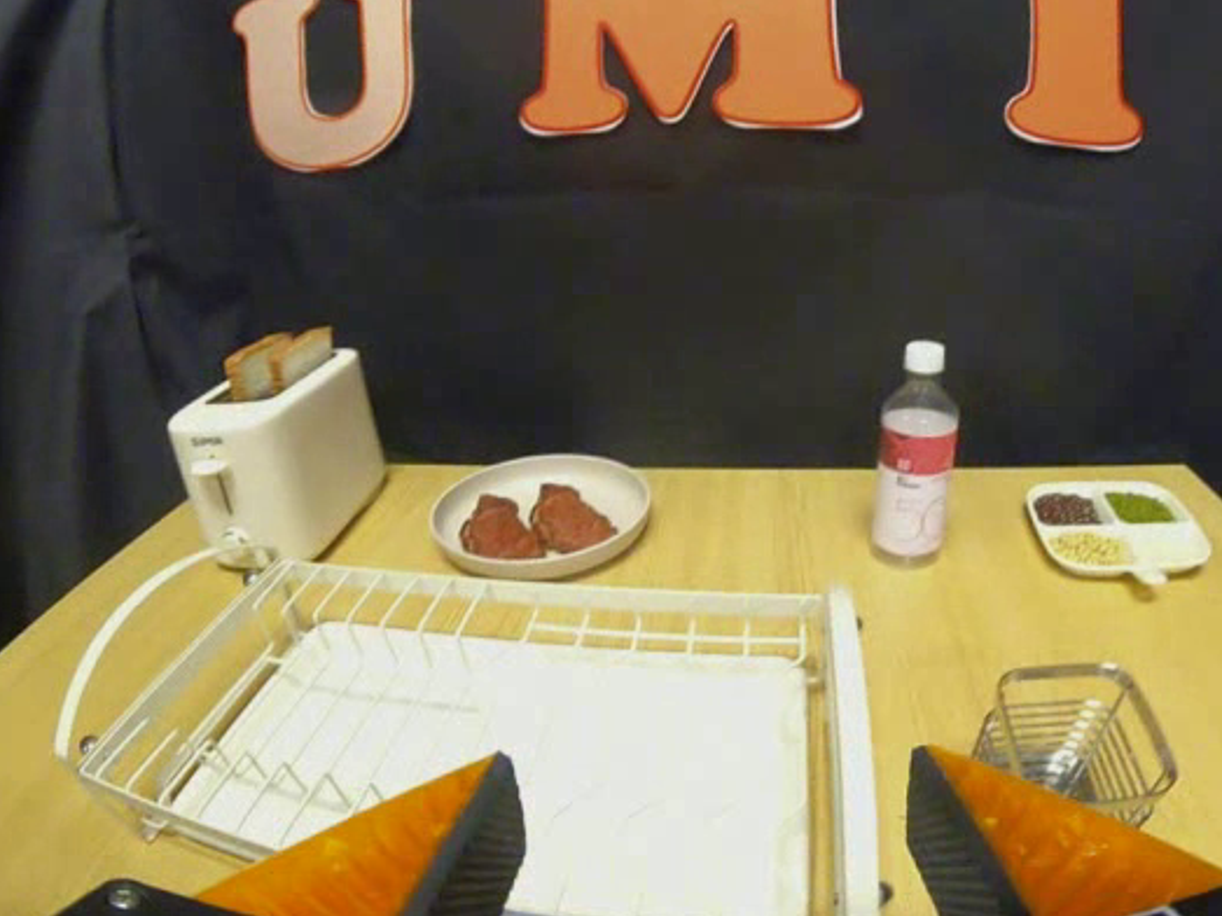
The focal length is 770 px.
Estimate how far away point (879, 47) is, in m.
0.612
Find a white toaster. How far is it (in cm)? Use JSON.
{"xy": [283, 452], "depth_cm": 53.7}
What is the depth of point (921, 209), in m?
0.681
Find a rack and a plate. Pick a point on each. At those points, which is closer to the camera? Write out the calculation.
Rack: pixel (669, 702), depth ≈ 43.3 cm
Plate: pixel (606, 480), depth ≈ 70.4 cm
Depths: 43.3 < 70.4
Closer: rack
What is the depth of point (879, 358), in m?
0.752
